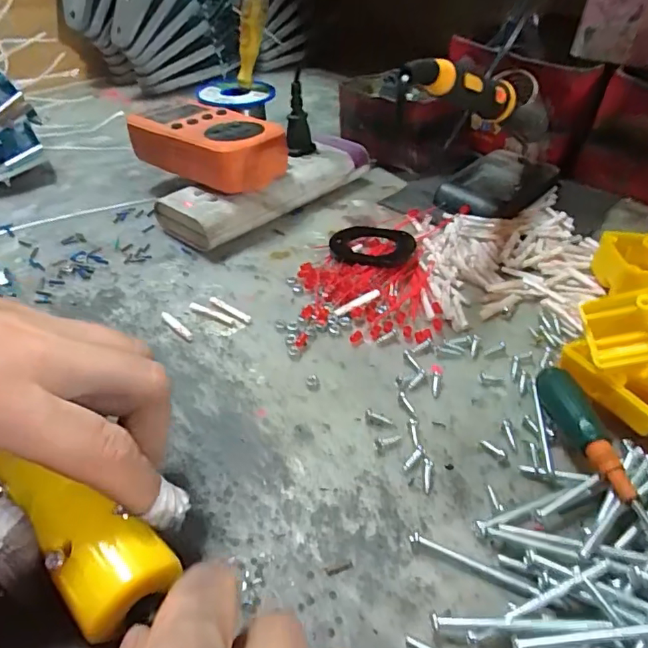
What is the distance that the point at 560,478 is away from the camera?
0.215m

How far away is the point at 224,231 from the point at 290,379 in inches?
5.24

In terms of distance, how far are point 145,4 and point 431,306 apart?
47.0cm

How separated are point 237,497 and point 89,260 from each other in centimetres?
21.6

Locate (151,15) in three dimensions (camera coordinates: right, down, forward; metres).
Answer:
(-0.183, -0.327, 0.537)

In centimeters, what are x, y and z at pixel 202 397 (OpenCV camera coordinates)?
(-6.1, 3.7, 25.4)

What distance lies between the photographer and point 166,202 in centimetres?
35.4

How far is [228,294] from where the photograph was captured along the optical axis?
31.3 cm

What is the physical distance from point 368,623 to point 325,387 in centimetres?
11.0

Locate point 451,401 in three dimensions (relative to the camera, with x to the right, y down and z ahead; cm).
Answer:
(6.3, 3.9, 25.2)

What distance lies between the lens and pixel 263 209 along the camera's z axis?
363mm

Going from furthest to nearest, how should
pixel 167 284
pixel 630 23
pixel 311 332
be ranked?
pixel 630 23 → pixel 167 284 → pixel 311 332

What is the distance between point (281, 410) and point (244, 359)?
1.65 inches

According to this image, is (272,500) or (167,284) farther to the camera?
(167,284)

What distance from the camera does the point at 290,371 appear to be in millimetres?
268

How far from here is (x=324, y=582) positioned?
18.7 cm

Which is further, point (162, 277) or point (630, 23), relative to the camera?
point (630, 23)

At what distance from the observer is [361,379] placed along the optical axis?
262 millimetres

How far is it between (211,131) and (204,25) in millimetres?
312

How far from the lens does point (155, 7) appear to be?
1.750ft

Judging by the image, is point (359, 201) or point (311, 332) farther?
point (359, 201)

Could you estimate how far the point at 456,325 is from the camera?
0.966 ft

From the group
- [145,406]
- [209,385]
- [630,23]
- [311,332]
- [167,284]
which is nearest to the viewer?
[145,406]
